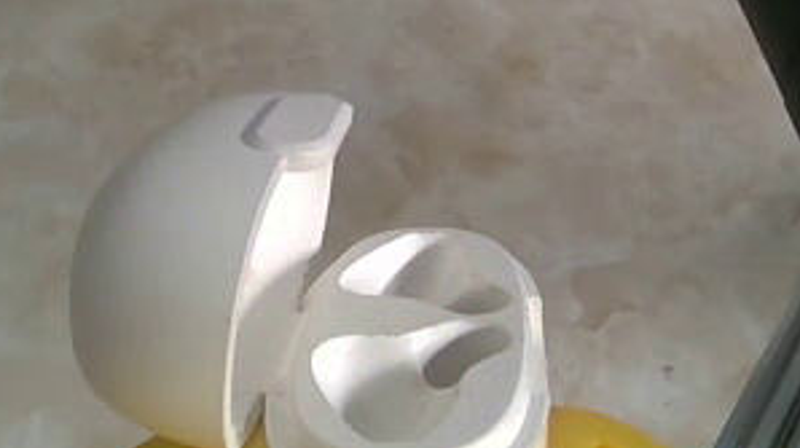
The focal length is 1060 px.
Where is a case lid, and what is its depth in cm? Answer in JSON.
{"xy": [205, 229], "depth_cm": 7.2}
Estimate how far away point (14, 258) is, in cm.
37.0
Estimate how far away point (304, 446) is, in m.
0.073
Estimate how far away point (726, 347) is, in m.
0.472
